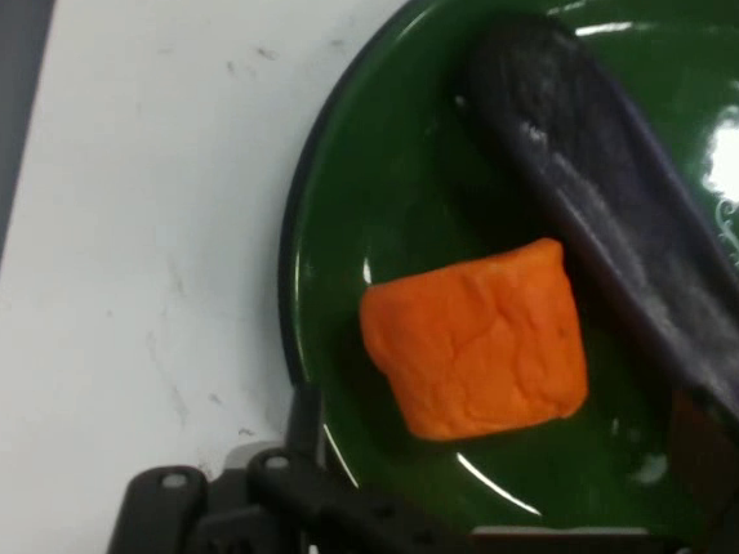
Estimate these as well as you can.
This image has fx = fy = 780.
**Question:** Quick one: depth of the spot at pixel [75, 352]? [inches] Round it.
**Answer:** That's 11in.

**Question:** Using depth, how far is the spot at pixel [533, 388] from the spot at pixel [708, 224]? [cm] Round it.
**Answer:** Somewhere around 7cm.

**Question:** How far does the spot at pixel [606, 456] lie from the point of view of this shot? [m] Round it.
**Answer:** Depth: 0.25m.

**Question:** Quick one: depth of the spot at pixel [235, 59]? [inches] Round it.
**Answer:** Looks like 11in.

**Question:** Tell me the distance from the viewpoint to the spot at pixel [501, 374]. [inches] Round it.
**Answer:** 9in, roughly.

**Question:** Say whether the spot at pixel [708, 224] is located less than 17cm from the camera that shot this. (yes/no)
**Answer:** No

